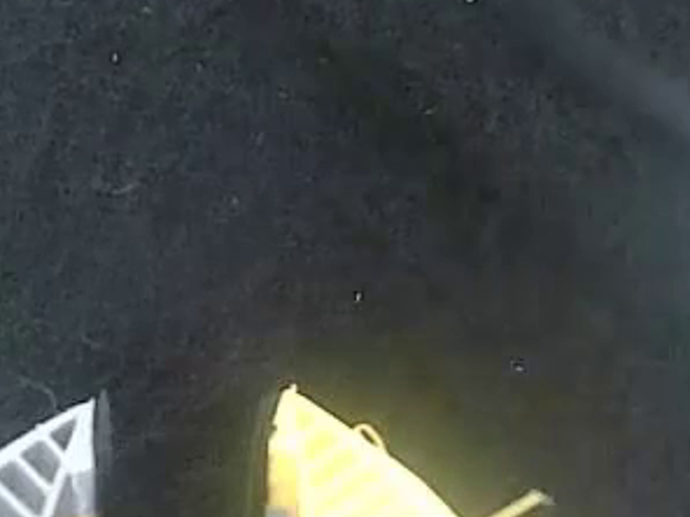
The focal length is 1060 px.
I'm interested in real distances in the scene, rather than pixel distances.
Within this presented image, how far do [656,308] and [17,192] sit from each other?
11.6cm

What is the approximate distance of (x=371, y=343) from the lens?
17.4 centimetres

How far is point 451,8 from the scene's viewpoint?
0.19m

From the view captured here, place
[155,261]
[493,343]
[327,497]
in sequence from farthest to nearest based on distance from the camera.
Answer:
[493,343] → [155,261] → [327,497]

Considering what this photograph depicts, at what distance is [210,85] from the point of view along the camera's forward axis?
6.61 inches

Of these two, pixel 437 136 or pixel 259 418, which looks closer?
pixel 259 418

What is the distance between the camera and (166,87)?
0.540 ft

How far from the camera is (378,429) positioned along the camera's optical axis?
17.3 centimetres

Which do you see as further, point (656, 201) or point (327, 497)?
point (656, 201)

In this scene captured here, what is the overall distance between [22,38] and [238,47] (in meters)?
0.04

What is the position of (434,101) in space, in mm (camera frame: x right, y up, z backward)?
(15, 27, -186)

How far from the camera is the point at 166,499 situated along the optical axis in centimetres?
15.6

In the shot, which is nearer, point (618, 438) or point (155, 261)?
point (155, 261)

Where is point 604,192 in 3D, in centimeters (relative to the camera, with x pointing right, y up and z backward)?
(4.6, 1.2, -20.0)

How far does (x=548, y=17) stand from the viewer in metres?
0.20

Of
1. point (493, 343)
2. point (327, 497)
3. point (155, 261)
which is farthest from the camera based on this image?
point (493, 343)

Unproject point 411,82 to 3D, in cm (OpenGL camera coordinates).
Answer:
(1.1, 3.0, -18.5)

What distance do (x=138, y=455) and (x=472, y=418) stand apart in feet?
0.19

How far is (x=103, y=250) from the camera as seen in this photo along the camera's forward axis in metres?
0.16

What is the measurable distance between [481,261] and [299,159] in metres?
0.04

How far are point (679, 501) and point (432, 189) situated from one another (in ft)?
0.24

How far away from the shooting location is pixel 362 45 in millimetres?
181
